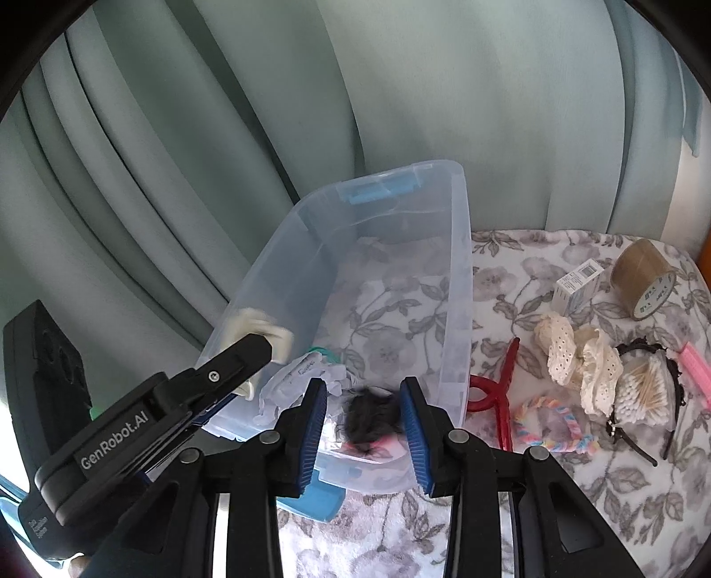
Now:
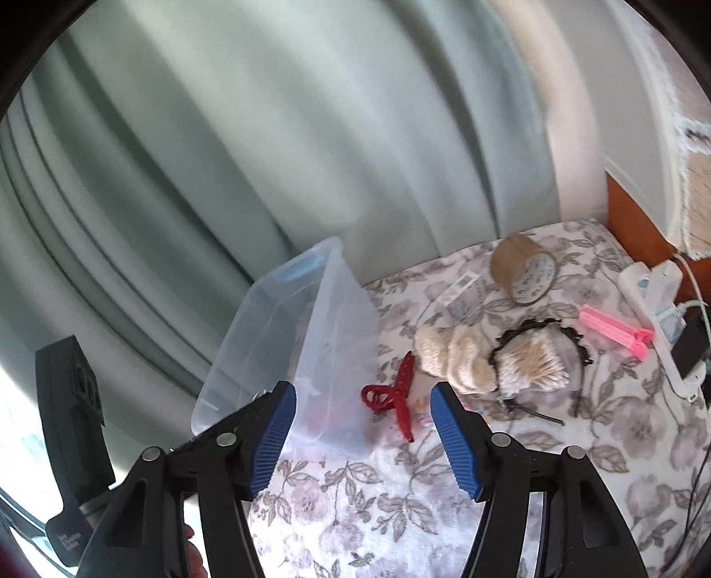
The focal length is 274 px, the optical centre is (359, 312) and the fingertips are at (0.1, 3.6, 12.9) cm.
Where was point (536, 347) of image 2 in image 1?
[653, 375]
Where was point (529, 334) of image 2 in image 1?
[643, 356]
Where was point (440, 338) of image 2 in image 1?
[573, 336]
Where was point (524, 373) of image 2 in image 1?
[643, 401]
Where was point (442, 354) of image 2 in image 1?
[574, 358]
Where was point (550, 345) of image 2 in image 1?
[662, 375]
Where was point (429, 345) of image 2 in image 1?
[565, 342]
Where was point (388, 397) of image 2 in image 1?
[490, 395]
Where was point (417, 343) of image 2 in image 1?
[539, 332]
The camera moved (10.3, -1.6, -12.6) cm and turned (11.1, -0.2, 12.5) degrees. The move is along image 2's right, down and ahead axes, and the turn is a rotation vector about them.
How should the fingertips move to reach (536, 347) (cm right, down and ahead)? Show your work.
Same point in image 1: (653, 375)
Lens distortion: too large to triangulate
Depth ≈ 25.9 cm
Right of the camera ≈ 19.8 cm
Down from the camera ≈ 4.0 cm
Offset = (right, down, depth) - fingertips = (19.8, 4.0, 25.9) - (0.1, 3.6, 12.9) = (19.7, 0.4, 13.0) cm
Between the fingers? no
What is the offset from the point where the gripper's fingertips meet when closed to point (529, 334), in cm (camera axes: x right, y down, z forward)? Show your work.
Same point in image 1: (643, 356)
Lens distortion: too large to triangulate
Depth ≈ 28.1 cm
Right of the camera ≈ 20.3 cm
Down from the camera ≈ 2.7 cm
Offset = (right, down, depth) - fingertips = (20.3, 2.7, 28.1) - (0.1, 3.6, 12.9) = (20.2, -0.9, 15.2) cm
Between the fingers? no
